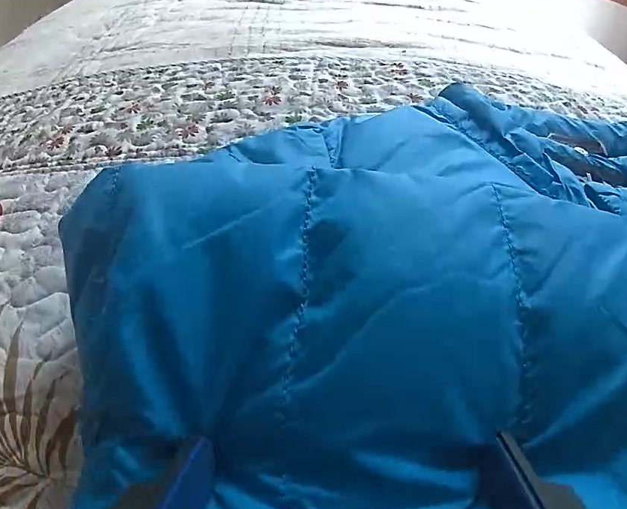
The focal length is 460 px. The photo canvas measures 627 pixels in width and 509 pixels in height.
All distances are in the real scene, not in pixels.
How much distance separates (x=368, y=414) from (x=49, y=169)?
27.2 centimetres

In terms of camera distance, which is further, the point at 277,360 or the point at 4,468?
the point at 4,468

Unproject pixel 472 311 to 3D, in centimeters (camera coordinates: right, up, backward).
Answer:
(4.2, -1.4, -11.5)

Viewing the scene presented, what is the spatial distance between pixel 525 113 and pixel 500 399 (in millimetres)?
250

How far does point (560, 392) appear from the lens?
0.353ft

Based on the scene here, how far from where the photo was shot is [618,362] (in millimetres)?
109

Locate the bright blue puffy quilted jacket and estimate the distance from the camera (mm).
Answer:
[422,300], 116 mm

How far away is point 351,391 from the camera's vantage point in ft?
0.346

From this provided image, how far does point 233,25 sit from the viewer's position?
48.6 centimetres

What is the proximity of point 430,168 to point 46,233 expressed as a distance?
0.665ft

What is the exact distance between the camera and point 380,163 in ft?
0.693

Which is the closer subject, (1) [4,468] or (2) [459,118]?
(1) [4,468]

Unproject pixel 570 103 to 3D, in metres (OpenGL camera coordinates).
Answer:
(0.221, 0.142, -0.349)

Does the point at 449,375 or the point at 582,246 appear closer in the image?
the point at 449,375

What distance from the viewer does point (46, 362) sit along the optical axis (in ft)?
0.548

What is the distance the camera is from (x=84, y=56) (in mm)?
451

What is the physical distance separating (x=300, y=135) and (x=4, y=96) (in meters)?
0.386

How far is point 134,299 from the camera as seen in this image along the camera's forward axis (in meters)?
0.114
